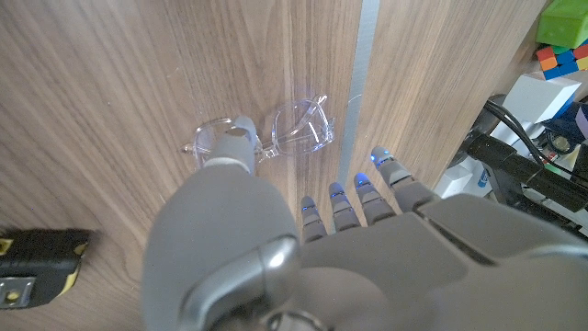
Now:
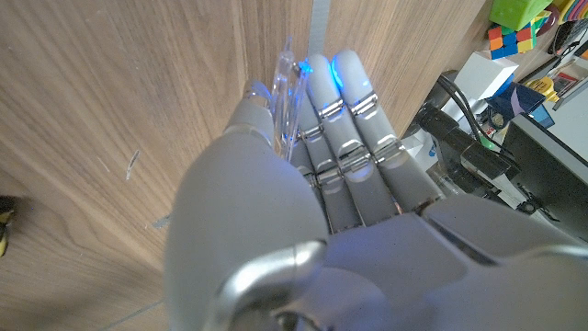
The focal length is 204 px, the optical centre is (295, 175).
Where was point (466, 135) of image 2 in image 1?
[528, 161]
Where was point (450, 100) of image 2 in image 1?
[500, 125]
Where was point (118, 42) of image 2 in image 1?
[189, 92]
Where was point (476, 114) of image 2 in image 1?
[532, 139]
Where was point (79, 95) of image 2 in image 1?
[152, 138]
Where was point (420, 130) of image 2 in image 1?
[467, 158]
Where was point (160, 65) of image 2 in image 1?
[219, 109]
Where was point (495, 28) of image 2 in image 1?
[545, 48]
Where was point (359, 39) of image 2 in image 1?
[401, 72]
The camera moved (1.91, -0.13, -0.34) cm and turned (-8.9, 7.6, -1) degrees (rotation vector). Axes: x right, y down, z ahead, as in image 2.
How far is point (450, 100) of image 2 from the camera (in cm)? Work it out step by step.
Match in image 1: (500, 125)
Lens distortion: small, but non-square pixels can throw off triangulation
Depth ≈ 52.7 cm
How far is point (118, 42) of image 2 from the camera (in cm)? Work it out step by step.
Match in image 1: (189, 92)
Lens distortion: small, but non-square pixels can throw off triangulation
Depth ≈ 13.9 cm
